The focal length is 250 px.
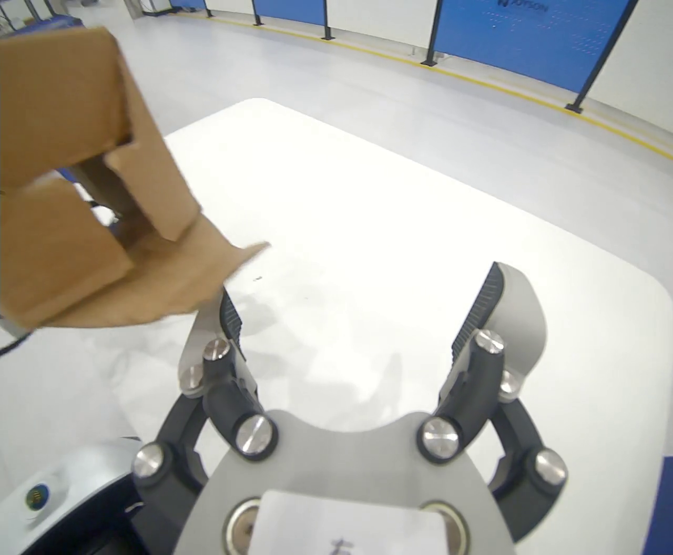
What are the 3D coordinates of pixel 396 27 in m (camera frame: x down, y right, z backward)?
(-2.726, 0.587, -2.730)

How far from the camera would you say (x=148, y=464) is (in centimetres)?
6.2

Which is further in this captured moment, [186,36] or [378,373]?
[186,36]

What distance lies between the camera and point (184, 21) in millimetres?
4018

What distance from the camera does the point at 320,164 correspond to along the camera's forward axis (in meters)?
0.516

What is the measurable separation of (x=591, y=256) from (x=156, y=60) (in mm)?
4650

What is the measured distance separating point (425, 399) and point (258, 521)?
27.1 cm

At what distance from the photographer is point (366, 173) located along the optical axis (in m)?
0.501

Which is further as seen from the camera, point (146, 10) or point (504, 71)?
point (146, 10)

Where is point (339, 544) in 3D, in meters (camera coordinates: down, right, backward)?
(0.050, -0.001, -0.042)

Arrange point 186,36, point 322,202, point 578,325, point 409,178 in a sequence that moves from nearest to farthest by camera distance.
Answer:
point 578,325, point 322,202, point 409,178, point 186,36

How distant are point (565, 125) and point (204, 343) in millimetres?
2895

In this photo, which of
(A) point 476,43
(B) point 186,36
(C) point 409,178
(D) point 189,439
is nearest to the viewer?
(D) point 189,439

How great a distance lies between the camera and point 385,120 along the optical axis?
200.6 cm

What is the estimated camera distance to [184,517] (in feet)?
0.177

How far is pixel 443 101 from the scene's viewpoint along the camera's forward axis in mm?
2189

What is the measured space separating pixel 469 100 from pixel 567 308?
254.5cm

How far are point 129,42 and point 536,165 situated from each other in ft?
19.071

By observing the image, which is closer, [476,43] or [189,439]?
[189,439]

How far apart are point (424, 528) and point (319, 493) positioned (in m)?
0.021

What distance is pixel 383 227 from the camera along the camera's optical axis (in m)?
0.419

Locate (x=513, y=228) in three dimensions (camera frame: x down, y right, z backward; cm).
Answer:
(-6.4, 28.5, -42.0)

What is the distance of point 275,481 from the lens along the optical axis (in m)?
0.053
